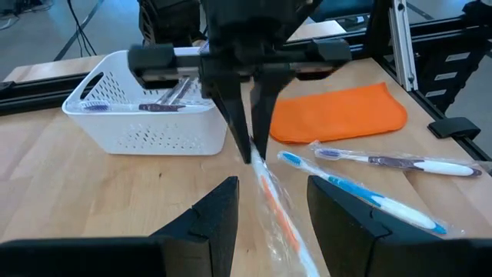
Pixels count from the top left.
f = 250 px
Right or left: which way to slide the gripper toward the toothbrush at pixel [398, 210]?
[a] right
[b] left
[a] right
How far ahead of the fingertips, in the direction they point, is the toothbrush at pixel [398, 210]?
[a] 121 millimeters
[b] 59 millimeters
[a] 121 millimeters
